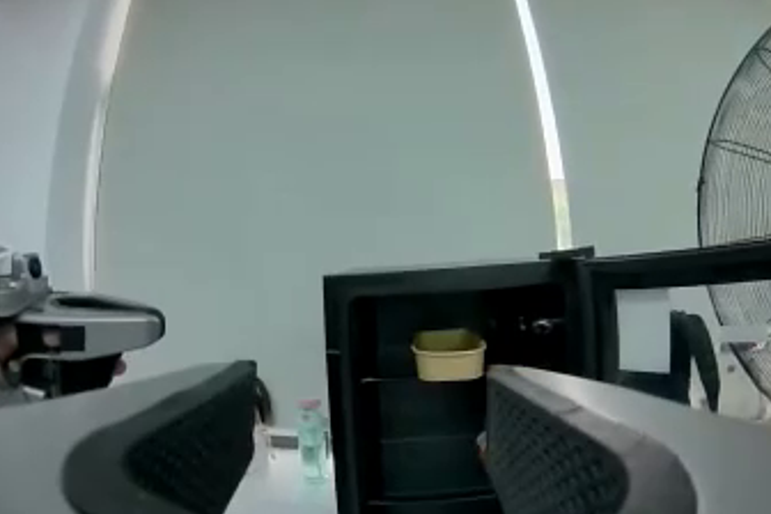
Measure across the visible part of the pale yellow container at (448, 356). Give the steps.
Physical span ≈ 10.6 cm
Opposite edges: (414, 355), (483, 355)
Apparent span = 483 - 414 = 69 px
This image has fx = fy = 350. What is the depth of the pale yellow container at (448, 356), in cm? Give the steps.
Distance = focal length · physical span / apparent span = 350 · 10.6 / 69 = 53.8 cm
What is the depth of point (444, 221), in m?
1.095
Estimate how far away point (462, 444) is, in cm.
66.5
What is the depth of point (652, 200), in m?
1.030
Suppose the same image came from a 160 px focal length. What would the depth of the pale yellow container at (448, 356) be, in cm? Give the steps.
Distance = focal length · physical span / apparent span = 160 · 10.6 / 69 = 24.6 cm
